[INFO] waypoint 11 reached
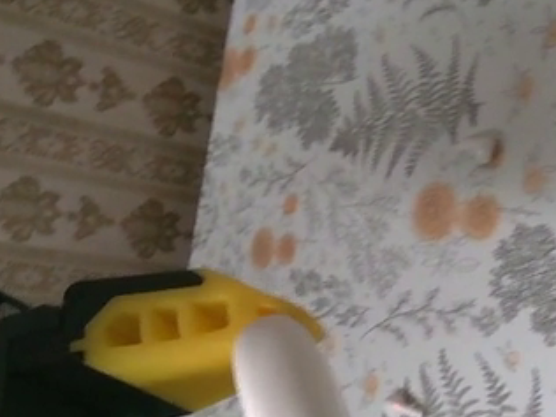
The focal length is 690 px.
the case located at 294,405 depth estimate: 16 centimeters.
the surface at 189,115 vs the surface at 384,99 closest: The surface at 384,99.
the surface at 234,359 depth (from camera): 17 centimeters.
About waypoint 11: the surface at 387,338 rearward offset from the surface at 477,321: 6 centimeters.
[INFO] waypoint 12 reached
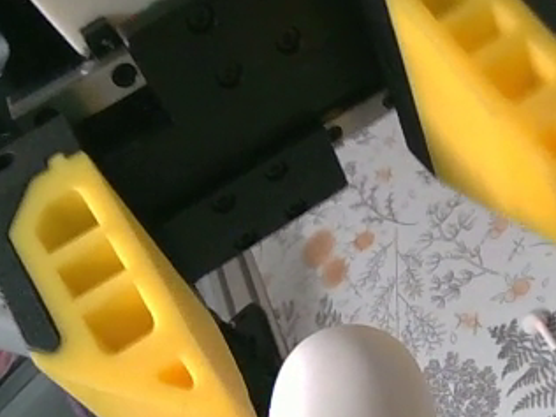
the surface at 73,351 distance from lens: 12 centimeters.
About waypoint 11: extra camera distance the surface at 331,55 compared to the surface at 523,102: 18 centimeters.
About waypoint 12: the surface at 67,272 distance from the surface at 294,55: 7 centimeters.
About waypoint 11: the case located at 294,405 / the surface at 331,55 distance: 47 centimeters.
